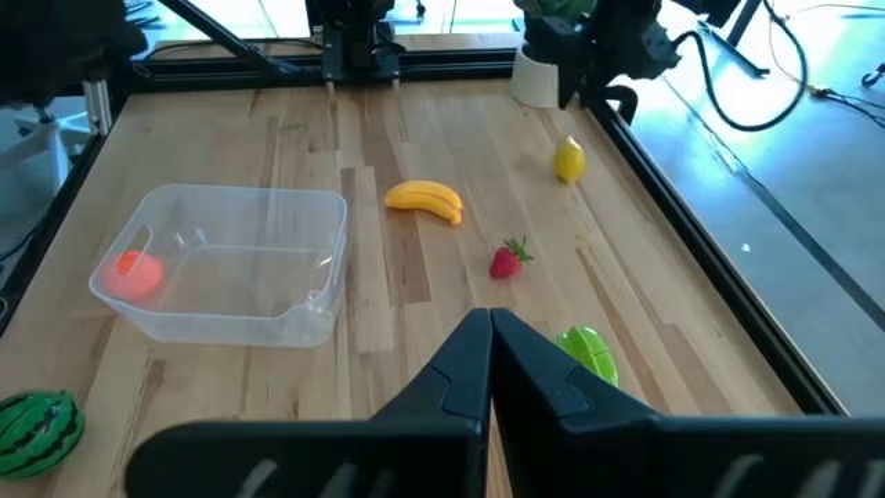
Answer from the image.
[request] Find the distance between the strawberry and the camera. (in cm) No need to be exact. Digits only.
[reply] 49
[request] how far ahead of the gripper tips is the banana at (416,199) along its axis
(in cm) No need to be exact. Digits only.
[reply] 43
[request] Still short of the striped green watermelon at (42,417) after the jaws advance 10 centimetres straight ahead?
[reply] yes
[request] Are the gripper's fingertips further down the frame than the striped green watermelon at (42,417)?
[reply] no
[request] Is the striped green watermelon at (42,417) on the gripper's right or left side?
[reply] left
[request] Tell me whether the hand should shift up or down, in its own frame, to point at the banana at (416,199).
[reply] down
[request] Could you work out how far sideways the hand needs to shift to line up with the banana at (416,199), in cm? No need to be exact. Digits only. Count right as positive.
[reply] -5
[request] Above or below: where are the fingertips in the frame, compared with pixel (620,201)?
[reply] below
